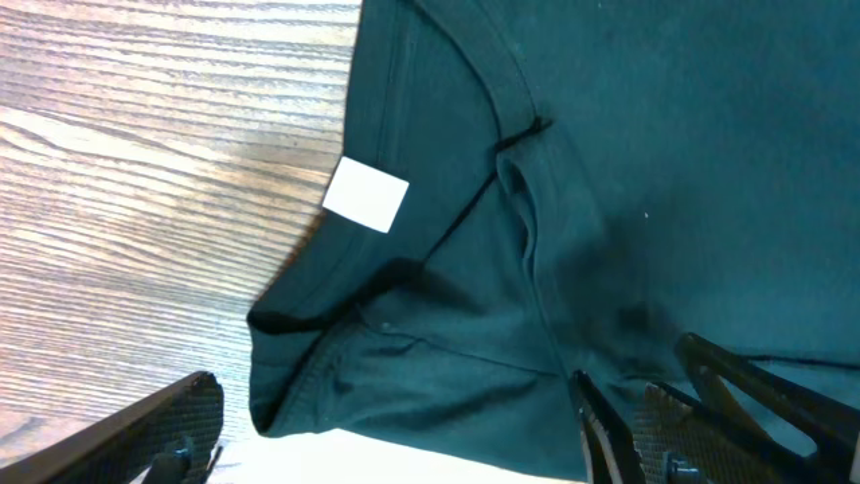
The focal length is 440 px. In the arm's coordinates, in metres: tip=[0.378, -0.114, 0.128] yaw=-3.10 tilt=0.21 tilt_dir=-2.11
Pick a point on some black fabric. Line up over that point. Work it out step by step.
Black fabric: pixel (640, 221)
Where the gripper would land: (400, 235)
Error right in the picture ≈ 0.129 m
Error up in the picture ≈ 0.006 m
Picture right, in the arm's axes = (cos(yaw), sin(yaw)) = (cos(-3.10), sin(-3.10)) = (-0.999, -0.042)
Picture up, in the arm's axes = (-sin(yaw), cos(yaw)) = (0.042, -0.999)
Move = error right * picture right + error up * picture up = 0.129 * (-0.999, -0.042) + 0.006 * (0.042, -0.999) = (-0.129, -0.011) m
Goal = tip + move = (0.378, -0.114) + (-0.129, -0.011) = (0.249, -0.125) m
Distance to move = sqrt((-0.129)^2 + (-0.011)^2) = 0.129 m
Lined up before moving (within 0.02 m)? 0.129 >= 0.02, so no
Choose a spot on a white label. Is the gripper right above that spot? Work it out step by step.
White label: pixel (366, 192)
Where the gripper would land: (400, 235)
Error right in the picture ≈ -0.017 m
Error up in the picture ≈ 0.023 m
Picture right, in the arm's axes = (cos(yaw), sin(yaw)) = (cos(-3.10), sin(-3.10)) = (-0.999, -0.042)
Picture up, in the arm's axes = (-sin(yaw), cos(yaw)) = (0.042, -0.999)
Move = error right * picture right + error up * picture up = -0.017 * (-0.999, -0.042) + 0.023 * (0.042, -0.999) = (0.018, -0.022) m
Goal = tip + move = (0.378, -0.114) + (0.018, -0.022) = (0.396, -0.136) m
Distance to move = sqrt(0.018^2 + (-0.022)^2) = 0.028 m
Lined up (within 0.02 m)? 0.028 >= 0.02, so no
